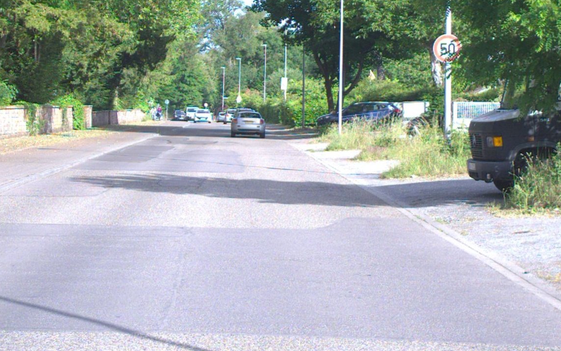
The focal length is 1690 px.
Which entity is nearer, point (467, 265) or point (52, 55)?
point (467, 265)

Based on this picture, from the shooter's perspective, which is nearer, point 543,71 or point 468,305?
point 468,305

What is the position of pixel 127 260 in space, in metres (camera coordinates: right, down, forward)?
(-1.39, 0.77, 15.31)

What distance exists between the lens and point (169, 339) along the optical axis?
10.6 m

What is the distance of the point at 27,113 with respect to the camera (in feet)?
213

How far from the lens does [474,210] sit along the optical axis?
23.6m

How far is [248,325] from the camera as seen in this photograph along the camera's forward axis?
11188 millimetres

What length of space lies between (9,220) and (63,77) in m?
58.7

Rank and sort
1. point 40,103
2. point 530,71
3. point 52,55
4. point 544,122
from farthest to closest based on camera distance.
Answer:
point 52,55
point 40,103
point 544,122
point 530,71

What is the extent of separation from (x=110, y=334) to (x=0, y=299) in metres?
1.73

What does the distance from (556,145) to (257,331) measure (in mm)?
15808

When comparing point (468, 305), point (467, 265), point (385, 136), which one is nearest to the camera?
point (468, 305)

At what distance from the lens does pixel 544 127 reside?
25569 millimetres

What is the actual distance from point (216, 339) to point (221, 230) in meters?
8.35

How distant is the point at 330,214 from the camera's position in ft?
73.0

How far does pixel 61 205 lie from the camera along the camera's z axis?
22.7m

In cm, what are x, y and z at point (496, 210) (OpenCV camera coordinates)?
(294, 48, 2317)

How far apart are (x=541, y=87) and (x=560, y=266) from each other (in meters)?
8.44

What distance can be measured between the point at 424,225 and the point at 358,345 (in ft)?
33.5

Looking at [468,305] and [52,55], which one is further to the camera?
[52,55]

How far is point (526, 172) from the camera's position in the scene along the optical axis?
26.1 m

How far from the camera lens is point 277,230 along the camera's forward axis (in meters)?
19.3

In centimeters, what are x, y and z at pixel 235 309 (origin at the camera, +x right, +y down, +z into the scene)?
(-32, 95, 1202)
